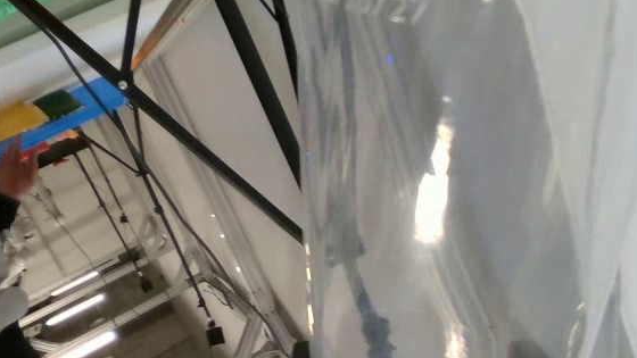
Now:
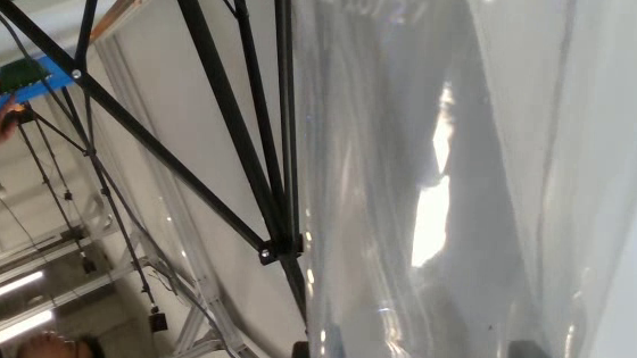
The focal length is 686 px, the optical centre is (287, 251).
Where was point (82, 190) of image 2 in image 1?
[137, 212]
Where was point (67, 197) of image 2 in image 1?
[123, 219]
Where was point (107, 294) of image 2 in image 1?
[165, 313]
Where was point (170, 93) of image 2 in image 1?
[216, 109]
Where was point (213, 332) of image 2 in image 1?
[270, 343]
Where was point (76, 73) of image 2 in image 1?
[123, 84]
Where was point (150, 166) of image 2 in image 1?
[200, 182]
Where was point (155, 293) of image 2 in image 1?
[211, 308]
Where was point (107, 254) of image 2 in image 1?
[163, 273]
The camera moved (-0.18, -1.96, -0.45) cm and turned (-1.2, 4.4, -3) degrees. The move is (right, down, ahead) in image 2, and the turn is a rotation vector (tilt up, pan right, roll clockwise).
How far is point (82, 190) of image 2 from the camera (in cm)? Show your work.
Match in image 1: (137, 212)
Lens distortion: small
With the camera's turn undone = (137, 212) rotated by (1.2, -4.4, 3) degrees = (83, 187)
Parallax in y = 187 - 190 = -3 px, too small to triangulate
Depth ~ 487.8 cm
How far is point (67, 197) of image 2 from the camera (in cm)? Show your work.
Match in image 1: (123, 219)
Lens distortion: small
With the camera's turn undone = (123, 219) rotated by (1.2, -4.4, 3) degrees = (68, 194)
Parallax in y = 194 - 197 = -3 px, too small to triangulate
Depth ~ 490.1 cm
